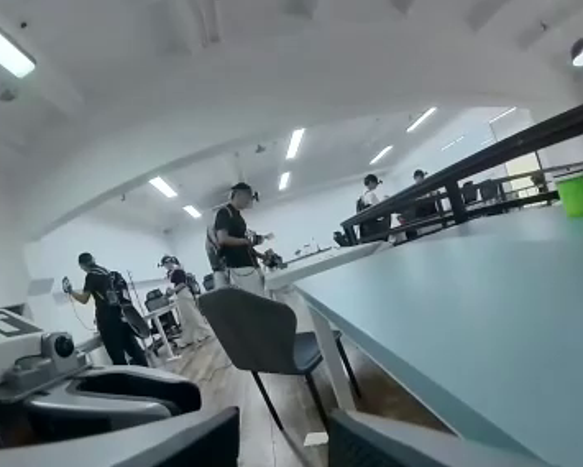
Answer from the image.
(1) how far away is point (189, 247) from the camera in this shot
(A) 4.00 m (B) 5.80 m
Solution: B
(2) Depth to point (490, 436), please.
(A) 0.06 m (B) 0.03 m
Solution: A
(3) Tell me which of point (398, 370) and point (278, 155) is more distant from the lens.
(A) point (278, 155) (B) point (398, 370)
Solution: A
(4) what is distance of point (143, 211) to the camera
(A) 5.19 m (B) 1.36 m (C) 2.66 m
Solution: A
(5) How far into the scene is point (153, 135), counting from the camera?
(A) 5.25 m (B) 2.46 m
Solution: B
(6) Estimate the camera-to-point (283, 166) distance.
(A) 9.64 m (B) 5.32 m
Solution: B
